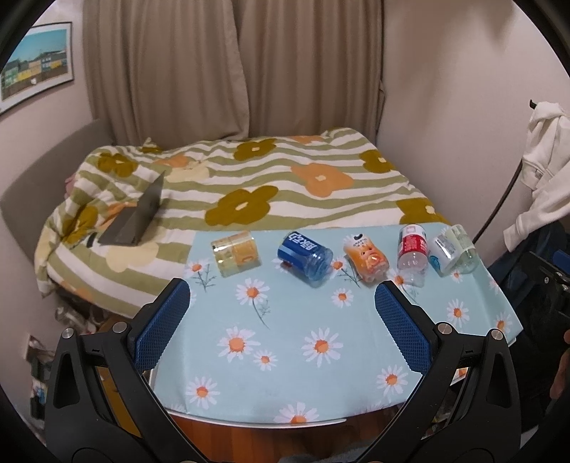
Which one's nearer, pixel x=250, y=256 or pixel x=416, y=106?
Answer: Pixel x=250, y=256
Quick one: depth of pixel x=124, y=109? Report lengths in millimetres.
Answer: Approx. 1156 mm
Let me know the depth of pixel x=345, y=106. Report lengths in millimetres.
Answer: Approx. 1500 mm
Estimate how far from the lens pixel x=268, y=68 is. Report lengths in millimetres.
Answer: Approx. 1232 mm
